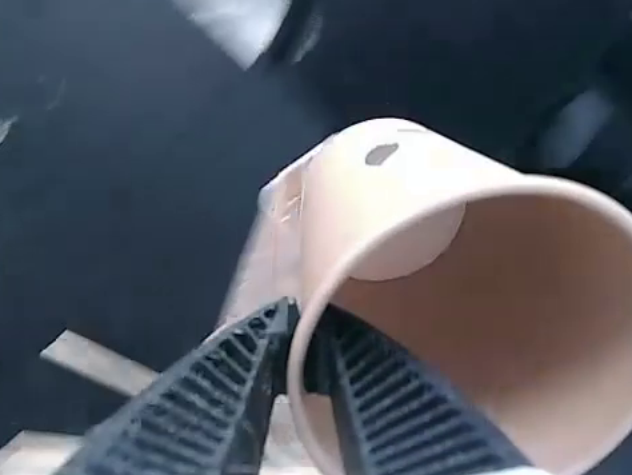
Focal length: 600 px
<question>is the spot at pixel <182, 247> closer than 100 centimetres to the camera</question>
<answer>yes</answer>
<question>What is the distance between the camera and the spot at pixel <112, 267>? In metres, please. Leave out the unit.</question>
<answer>0.422</answer>
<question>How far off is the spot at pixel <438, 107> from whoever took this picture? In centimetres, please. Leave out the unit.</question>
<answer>81.9</answer>
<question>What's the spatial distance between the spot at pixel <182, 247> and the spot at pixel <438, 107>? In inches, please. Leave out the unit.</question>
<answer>19.4</answer>
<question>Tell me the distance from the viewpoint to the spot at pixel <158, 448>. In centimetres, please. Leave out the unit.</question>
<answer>8.9</answer>
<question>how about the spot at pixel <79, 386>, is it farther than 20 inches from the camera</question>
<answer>no</answer>
